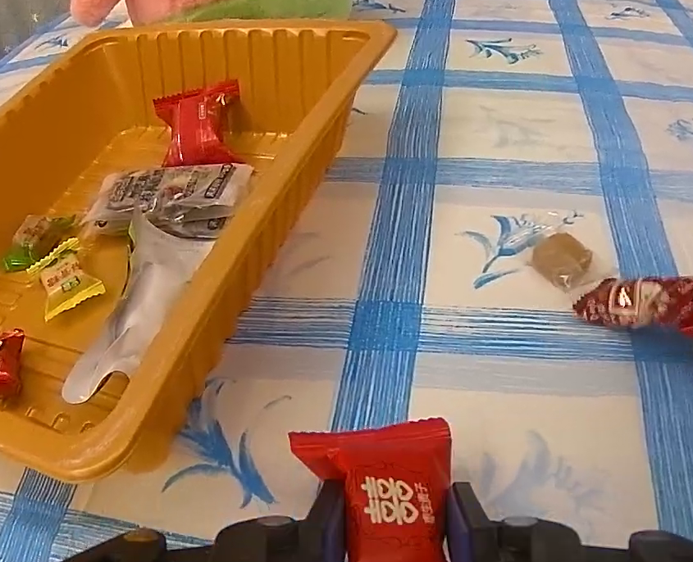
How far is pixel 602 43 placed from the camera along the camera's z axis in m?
0.429

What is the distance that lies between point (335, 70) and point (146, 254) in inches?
5.87

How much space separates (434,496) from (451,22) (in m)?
0.436

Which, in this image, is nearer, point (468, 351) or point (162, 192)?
point (468, 351)

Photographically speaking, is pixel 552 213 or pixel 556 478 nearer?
pixel 556 478

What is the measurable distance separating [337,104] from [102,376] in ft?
0.472

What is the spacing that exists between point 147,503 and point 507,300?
0.164 meters

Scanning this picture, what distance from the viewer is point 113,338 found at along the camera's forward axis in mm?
223

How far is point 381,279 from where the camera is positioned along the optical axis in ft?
0.874

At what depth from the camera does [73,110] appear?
34.8 cm

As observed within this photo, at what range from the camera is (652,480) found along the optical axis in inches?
7.18

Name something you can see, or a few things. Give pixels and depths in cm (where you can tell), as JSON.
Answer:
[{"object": "red square candy packet", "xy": [392, 520], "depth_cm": 13.6}, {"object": "blue checked cloth", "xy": [579, 98], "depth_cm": 36.4}, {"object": "orange tray", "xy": [284, 211]}]

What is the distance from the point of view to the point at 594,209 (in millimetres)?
286

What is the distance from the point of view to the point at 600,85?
377 millimetres

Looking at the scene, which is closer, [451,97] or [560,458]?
[560,458]

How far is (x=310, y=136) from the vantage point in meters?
0.235

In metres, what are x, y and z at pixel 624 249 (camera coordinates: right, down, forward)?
(0.129, -0.017, 0.265)

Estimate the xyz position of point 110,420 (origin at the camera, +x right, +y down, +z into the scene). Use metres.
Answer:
(-0.063, 0.035, 0.149)
